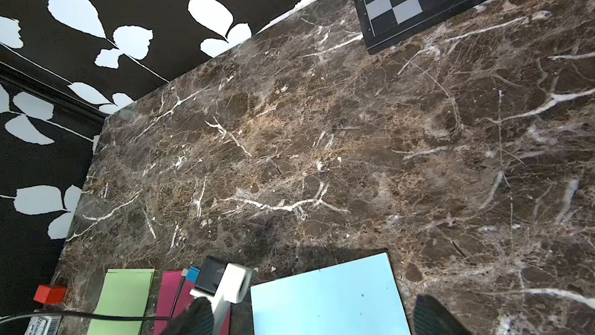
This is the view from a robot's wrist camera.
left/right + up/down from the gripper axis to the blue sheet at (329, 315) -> right: 2.1 cm and down: 18.1 cm
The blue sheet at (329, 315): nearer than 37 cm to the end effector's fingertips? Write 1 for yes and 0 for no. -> 1
